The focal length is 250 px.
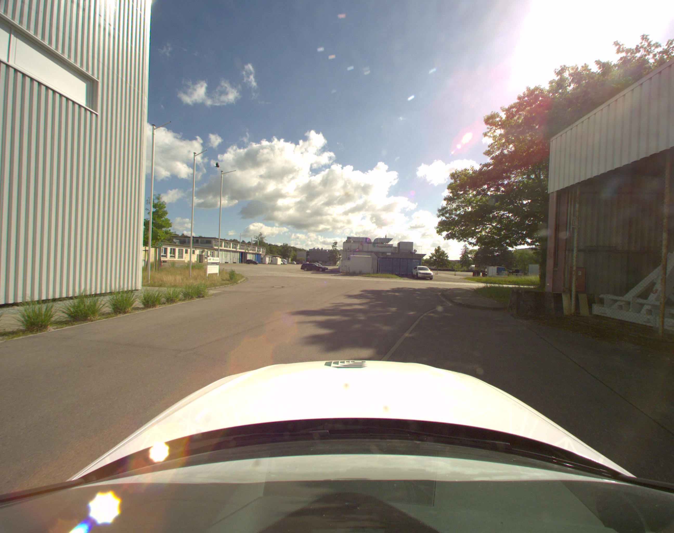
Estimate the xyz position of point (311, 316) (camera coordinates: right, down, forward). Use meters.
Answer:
(-0.85, 1.40, 6.99)

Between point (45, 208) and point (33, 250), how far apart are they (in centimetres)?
109

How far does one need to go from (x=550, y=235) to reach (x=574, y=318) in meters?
2.62

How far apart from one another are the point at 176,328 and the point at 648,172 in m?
13.9

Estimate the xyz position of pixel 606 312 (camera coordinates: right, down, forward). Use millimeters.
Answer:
(7473, 1326, 7110)

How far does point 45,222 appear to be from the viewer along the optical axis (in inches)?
259

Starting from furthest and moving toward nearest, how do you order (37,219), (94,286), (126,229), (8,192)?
(126,229), (94,286), (37,219), (8,192)

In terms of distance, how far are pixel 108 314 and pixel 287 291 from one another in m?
6.62

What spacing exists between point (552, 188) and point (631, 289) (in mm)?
3475

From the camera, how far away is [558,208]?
809 centimetres

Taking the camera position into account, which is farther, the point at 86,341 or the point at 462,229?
the point at 462,229

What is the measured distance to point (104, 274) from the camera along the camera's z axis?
813 centimetres

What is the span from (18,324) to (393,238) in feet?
137

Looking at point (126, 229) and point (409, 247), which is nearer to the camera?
point (126, 229)

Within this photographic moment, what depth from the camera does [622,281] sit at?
8030 millimetres

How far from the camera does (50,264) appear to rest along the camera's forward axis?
6.72 metres

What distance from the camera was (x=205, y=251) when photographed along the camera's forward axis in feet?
223

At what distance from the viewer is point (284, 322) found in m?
6.23

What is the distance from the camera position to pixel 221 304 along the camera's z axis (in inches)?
321

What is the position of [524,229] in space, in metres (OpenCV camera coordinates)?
(10.68, -2.05, 14.72)

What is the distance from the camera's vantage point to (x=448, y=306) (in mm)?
9378

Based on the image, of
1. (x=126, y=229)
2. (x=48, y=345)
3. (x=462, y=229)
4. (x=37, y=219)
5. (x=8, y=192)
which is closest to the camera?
(x=48, y=345)

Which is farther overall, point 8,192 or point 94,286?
point 94,286
